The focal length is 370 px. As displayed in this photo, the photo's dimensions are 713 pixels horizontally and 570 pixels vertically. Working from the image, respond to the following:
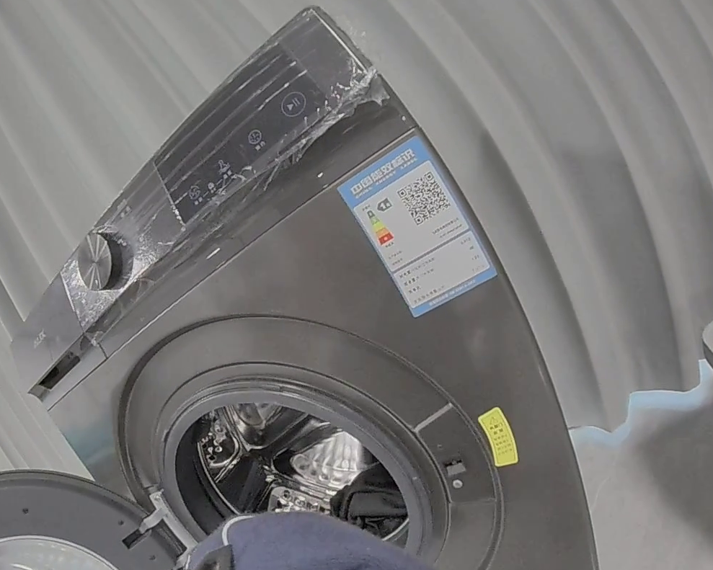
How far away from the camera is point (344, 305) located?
293 mm

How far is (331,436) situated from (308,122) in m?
0.57

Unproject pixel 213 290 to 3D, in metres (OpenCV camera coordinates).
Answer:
(-0.121, 0.003, 0.307)

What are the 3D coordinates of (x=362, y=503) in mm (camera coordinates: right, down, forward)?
(23, 313, 496)

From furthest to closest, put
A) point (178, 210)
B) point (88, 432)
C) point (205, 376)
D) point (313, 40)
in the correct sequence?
point (88, 432) > point (205, 376) > point (178, 210) > point (313, 40)

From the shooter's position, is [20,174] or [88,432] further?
[20,174]

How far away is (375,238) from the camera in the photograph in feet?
0.91

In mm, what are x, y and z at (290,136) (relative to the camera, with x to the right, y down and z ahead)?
(-42, -107, 262)

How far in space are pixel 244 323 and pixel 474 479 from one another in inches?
9.78

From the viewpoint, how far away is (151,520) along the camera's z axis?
37.6 cm

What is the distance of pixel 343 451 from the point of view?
66.8 centimetres

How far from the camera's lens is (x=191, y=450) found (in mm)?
419

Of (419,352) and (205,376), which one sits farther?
(205,376)

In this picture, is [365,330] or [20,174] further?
[20,174]

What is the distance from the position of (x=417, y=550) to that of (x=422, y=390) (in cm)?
18.3

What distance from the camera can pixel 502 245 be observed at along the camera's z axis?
2.746 ft

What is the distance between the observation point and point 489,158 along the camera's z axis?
77.5 cm

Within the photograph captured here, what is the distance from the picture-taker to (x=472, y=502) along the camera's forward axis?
1.032 ft

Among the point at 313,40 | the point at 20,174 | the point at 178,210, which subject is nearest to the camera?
the point at 313,40

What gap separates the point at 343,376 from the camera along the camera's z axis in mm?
316

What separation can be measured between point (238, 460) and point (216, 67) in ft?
2.91

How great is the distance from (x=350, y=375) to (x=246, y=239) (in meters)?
0.14

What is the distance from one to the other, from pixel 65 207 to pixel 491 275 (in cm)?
113.1
